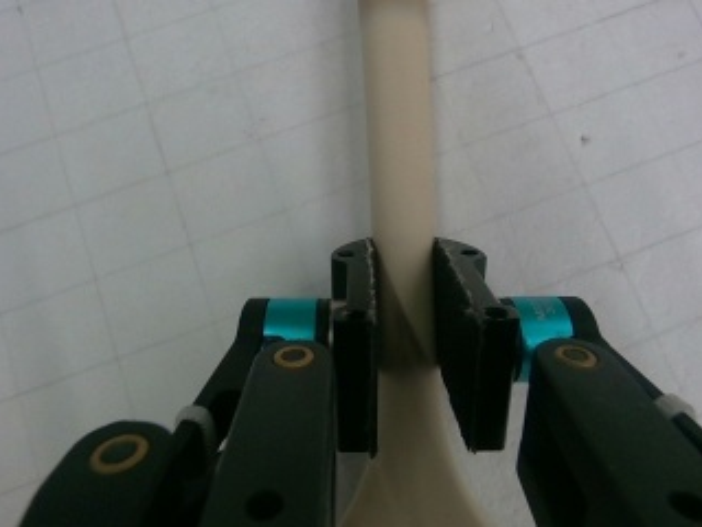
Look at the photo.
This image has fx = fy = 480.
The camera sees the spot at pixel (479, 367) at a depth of 7 cm.
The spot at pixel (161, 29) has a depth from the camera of 12 cm.
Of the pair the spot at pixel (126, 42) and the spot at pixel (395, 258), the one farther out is the spot at pixel (126, 42).
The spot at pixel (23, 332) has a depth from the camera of 11 cm.
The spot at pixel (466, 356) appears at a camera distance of 7 cm.
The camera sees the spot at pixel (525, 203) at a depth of 12 cm.
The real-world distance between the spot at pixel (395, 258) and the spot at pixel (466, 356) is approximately 3 cm.
